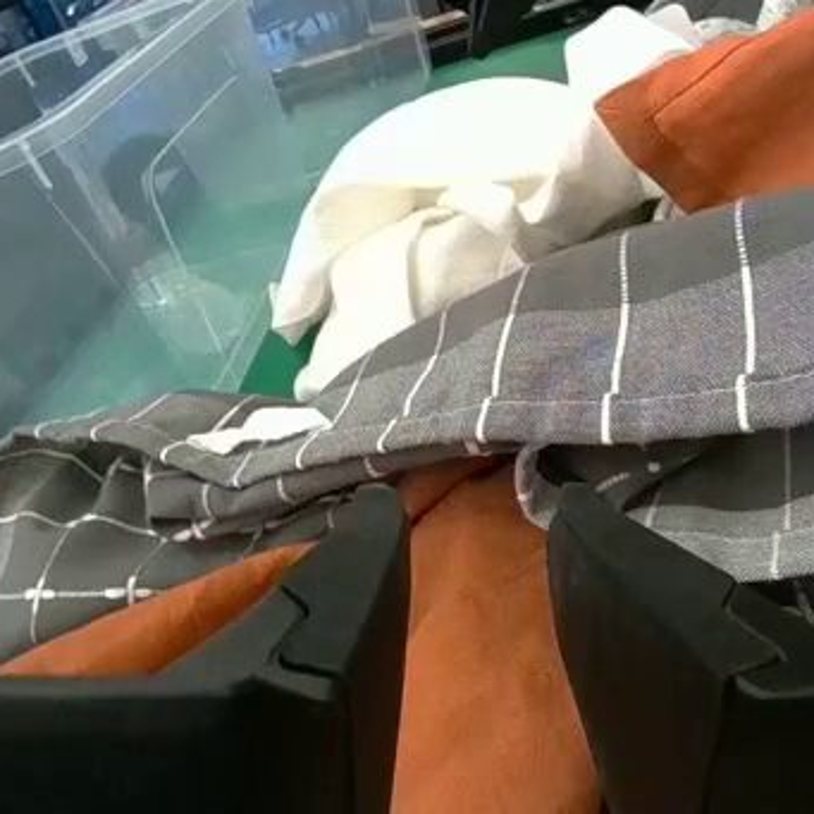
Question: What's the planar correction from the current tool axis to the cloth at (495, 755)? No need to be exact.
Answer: 0.01 meters to the right, 0.05 meters down

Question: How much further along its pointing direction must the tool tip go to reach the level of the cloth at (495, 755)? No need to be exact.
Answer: Around 0.01 meters

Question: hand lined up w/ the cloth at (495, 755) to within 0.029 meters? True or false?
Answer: False

